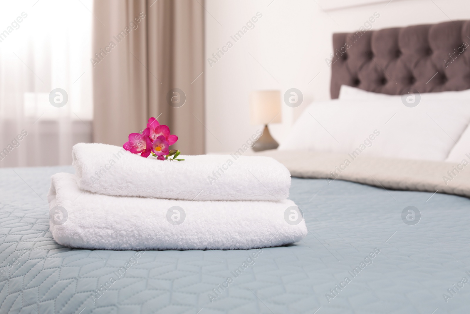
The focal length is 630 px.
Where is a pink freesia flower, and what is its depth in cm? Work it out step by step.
Location: (160, 131)
Edges: (147, 123), (175, 142)
Apparent size = sqrt((175 - 147)**2 + (142 - 123)**2) = 34 px
True size ~ 4.9 cm
Distance from the camera = focal length * true size / apparent size = 630 * 4.9 / 34 = 90.8 cm
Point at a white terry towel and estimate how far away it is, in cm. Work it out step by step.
Location: (156, 223)
Edges: (49, 214), (305, 229)
Apparent size = sqrt((305 - 49)**2 + (229 - 214)**2) = 256 px
True size ~ 32.9 cm
Distance from the camera = focal length * true size / apparent size = 630 * 32.9 / 256 = 81.0 cm
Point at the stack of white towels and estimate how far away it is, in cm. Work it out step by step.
Location: (172, 201)
Edges: (48, 197), (296, 207)
Apparent size = sqrt((296 - 48)**2 + (207 - 197)**2) = 248 px
True size ~ 32.6 cm
Distance from the camera = focal length * true size / apparent size = 630 * 32.6 / 248 = 82.8 cm
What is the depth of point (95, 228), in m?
0.787
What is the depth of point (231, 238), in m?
0.826
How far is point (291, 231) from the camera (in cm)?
85.0
